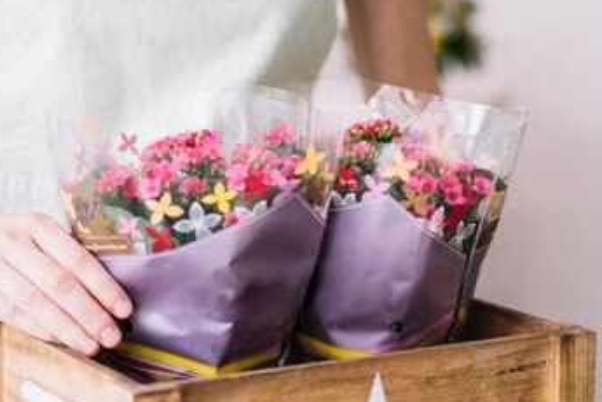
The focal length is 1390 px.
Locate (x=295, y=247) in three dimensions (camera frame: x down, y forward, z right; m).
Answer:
(0.03, 0.98, 0.00)

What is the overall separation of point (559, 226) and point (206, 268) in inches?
131

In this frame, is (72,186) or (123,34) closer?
(72,186)

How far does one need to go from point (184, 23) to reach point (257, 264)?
0.41 meters

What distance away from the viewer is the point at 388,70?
4.94ft

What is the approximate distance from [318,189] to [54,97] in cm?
40

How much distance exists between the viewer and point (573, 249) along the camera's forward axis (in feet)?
13.7

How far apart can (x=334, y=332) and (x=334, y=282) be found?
0.13 ft

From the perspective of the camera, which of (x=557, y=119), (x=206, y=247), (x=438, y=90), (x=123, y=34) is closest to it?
(x=206, y=247)

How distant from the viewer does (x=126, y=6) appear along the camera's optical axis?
129 cm

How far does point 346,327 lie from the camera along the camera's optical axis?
1049mm

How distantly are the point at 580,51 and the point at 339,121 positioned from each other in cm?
323

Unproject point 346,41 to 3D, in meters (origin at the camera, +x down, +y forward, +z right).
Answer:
(-0.42, 3.67, 0.12)

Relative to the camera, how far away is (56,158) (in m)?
1.02

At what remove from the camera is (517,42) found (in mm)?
4141

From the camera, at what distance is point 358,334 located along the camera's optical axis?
105cm

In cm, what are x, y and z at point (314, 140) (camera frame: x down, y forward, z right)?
(-4, 100, 1)

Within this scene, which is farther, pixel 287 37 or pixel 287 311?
pixel 287 37

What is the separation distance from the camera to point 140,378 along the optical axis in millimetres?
1019

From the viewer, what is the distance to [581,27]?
4112 mm

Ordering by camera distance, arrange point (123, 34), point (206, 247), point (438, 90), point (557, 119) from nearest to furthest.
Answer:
point (206, 247) → point (123, 34) → point (438, 90) → point (557, 119)

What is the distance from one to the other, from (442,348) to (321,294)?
0.32ft

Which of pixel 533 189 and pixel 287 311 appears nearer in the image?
pixel 287 311
